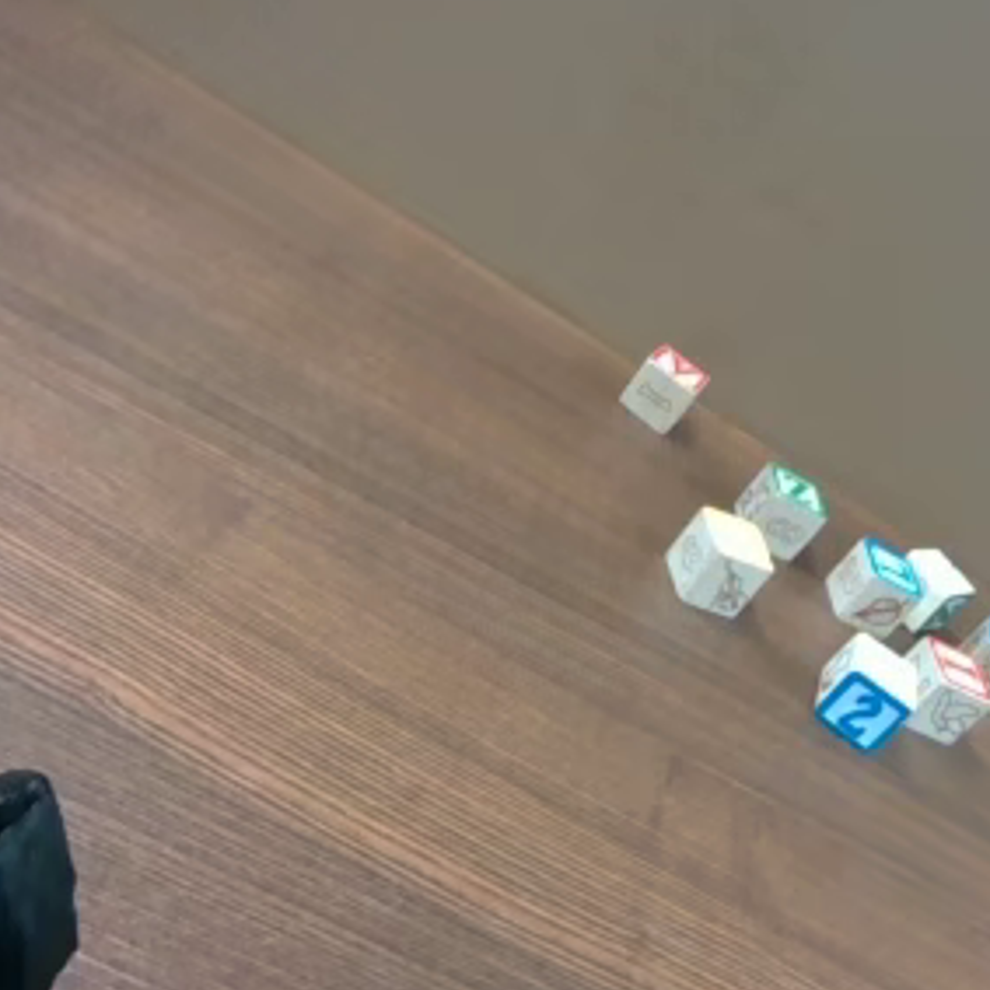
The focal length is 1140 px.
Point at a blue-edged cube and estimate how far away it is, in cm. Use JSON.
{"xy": [862, 704], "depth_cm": 45.2}
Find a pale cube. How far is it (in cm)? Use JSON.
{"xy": [715, 561], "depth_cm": 46.5}
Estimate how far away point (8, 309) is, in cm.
37.6
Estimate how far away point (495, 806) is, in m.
0.329
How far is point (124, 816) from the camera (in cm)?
26.2
